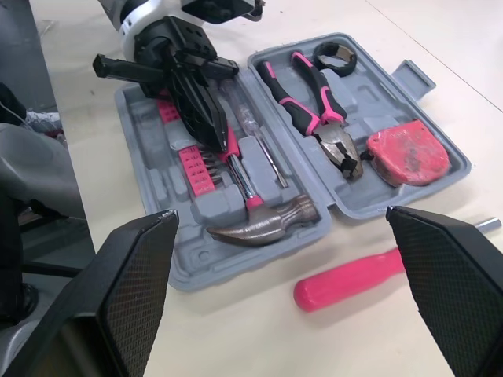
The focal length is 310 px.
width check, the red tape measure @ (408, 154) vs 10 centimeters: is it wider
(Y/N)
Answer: N
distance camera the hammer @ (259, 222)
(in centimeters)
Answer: 21.4 centimeters
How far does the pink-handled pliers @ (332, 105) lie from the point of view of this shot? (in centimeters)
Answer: 27.4 centimeters
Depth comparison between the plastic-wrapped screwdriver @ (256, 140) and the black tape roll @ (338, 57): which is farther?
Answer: the black tape roll
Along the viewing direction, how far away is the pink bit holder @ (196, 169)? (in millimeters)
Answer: 238 millimeters
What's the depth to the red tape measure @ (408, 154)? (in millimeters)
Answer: 246 millimeters
